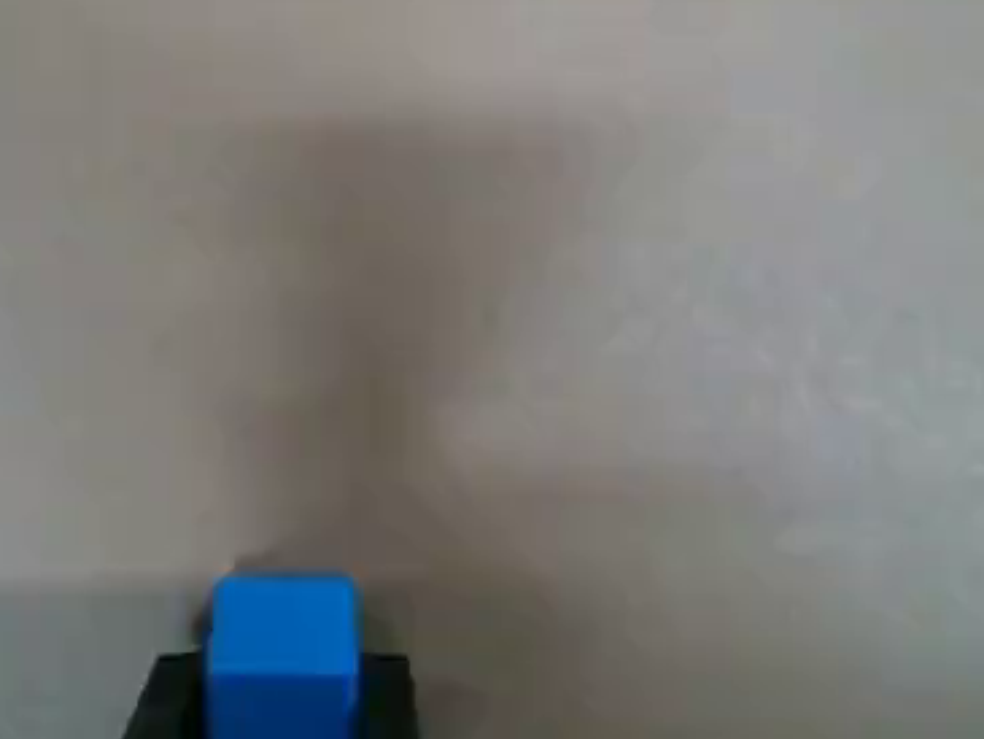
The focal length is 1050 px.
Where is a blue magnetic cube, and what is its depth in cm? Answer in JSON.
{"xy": [284, 632], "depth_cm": 13.8}
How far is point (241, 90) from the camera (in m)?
0.127
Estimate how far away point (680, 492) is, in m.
0.144
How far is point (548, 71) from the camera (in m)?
0.125
